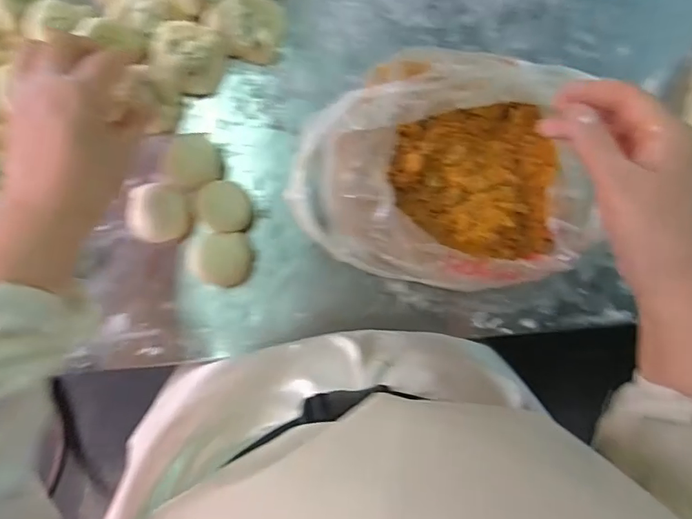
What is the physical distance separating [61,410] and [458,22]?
122.6cm

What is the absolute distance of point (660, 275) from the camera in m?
0.250

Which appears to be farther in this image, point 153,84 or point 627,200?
point 153,84

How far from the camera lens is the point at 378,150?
0.376 metres

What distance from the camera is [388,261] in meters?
0.385

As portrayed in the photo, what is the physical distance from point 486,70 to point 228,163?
0.239 m

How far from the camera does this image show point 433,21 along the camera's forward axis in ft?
1.406

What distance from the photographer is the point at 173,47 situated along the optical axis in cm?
39.2

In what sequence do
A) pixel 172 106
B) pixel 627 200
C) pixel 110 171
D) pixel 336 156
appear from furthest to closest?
pixel 172 106 > pixel 336 156 > pixel 110 171 > pixel 627 200

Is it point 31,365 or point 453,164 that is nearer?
point 31,365

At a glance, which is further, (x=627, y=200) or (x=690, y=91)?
(x=690, y=91)

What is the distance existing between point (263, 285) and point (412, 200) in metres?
0.155

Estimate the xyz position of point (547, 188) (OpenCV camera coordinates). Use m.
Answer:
(0.174, -0.061, 0.403)

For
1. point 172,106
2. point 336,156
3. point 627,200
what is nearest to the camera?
point 627,200

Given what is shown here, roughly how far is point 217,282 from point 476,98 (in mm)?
263

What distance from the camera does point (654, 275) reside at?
0.253m

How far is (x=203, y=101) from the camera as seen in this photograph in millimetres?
428

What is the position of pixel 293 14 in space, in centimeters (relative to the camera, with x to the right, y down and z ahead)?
(-4.4, -21.0, 41.5)

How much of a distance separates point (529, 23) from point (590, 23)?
0.202 feet

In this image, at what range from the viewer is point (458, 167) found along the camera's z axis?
1.289ft

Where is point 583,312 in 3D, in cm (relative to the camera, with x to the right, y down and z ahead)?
(23.6, 5.3, 46.0)

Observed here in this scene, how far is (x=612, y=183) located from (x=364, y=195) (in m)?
0.169

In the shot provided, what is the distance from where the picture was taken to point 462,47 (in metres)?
0.436
